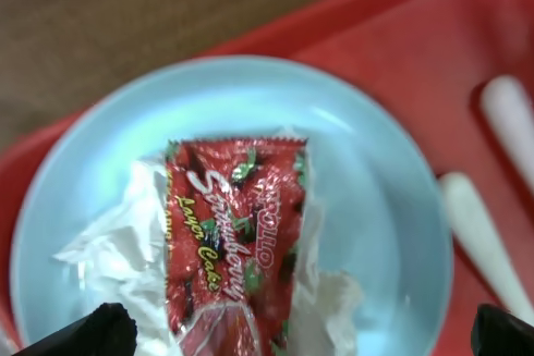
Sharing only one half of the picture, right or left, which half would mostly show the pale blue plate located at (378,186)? Right.
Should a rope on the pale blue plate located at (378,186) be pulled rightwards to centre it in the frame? No.
